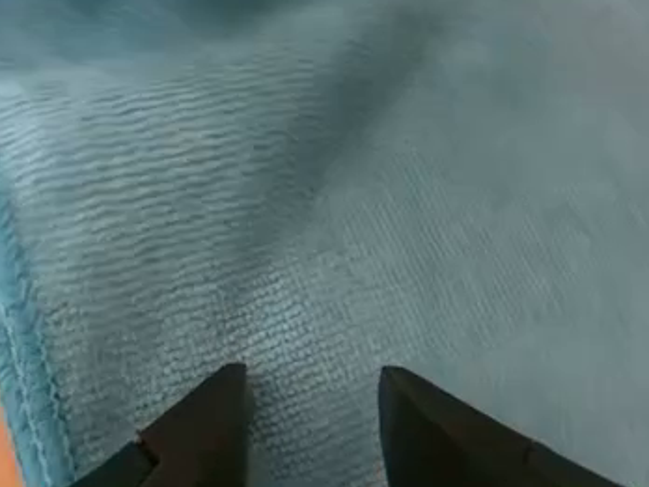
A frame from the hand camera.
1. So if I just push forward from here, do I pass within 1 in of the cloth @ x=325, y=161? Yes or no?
no
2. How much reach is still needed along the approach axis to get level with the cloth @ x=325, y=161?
3.4 cm
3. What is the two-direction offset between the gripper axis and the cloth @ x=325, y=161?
0.4 cm right, then 3.6 cm up
